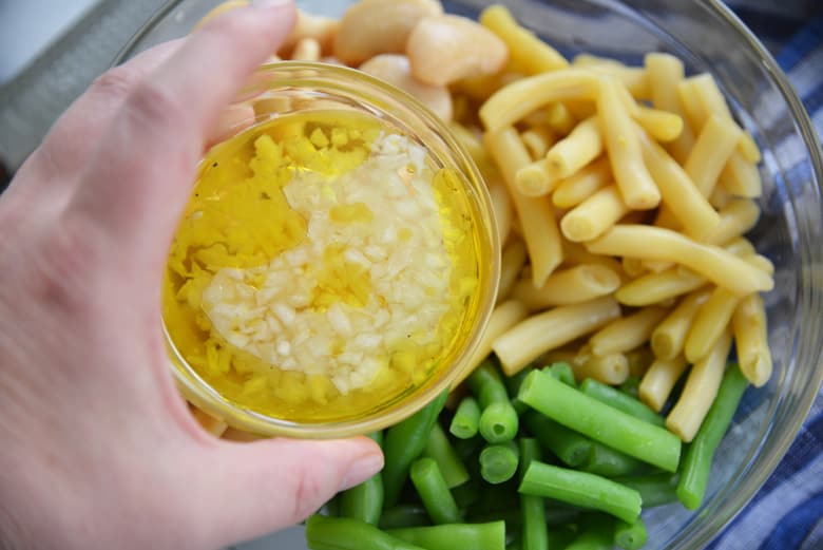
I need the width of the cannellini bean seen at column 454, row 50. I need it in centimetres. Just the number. 1.9
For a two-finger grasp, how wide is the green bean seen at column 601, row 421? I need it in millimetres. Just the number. 9
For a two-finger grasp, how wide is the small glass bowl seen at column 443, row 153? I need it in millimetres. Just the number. 89
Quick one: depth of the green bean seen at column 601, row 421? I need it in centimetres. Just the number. 33.2
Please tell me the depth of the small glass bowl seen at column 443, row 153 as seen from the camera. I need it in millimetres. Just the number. 331
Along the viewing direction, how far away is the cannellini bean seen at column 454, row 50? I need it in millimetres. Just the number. 362
